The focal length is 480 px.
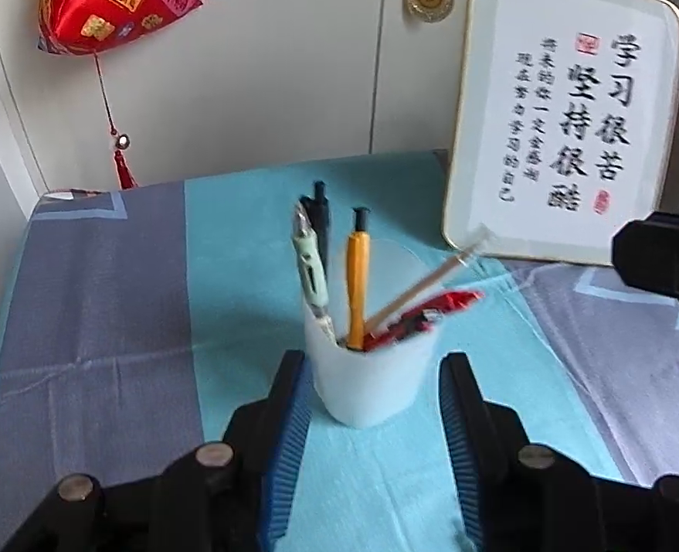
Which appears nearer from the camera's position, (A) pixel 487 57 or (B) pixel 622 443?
(B) pixel 622 443

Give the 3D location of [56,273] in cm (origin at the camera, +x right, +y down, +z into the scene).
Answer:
(-24.8, 0.1, 36.1)

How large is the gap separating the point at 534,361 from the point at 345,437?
14.7 centimetres

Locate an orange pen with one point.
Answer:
[354,284]

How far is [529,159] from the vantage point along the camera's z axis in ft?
1.133

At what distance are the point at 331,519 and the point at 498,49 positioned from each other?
342mm

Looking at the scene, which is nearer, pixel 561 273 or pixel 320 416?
pixel 320 416

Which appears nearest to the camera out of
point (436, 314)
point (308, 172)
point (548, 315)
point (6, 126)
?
point (436, 314)

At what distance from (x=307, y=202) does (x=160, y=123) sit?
0.481 m

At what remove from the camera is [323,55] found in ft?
1.895

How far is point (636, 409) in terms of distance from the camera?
0.950 feet

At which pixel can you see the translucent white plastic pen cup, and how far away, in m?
(368, 376), 0.237 m

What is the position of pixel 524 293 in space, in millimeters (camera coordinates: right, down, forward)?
(147, 15, 358)

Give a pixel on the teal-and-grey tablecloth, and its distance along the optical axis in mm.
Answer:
(125, 315), 339 mm

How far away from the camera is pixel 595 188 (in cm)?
34.9

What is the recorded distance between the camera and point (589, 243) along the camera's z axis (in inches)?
14.51

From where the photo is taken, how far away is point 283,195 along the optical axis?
0.429 metres

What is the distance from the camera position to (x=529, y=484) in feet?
0.236

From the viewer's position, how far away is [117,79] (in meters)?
0.536

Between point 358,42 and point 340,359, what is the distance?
487 millimetres
